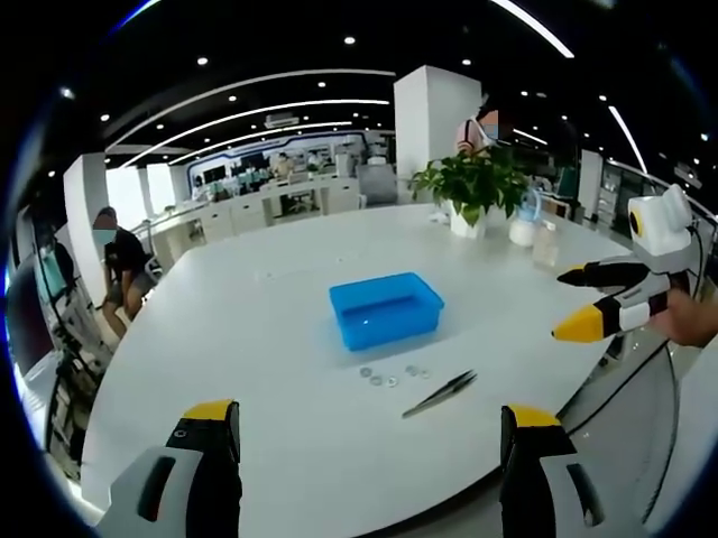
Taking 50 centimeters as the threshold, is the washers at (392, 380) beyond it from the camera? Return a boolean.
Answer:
false
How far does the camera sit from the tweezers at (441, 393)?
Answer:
~28.7 centimeters
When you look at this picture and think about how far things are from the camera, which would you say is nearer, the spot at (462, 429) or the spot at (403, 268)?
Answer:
the spot at (462, 429)
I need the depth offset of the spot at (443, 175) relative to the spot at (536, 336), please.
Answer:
~33.1 centimeters
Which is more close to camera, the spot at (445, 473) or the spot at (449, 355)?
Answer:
the spot at (445, 473)
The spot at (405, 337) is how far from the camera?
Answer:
~38.3 centimeters
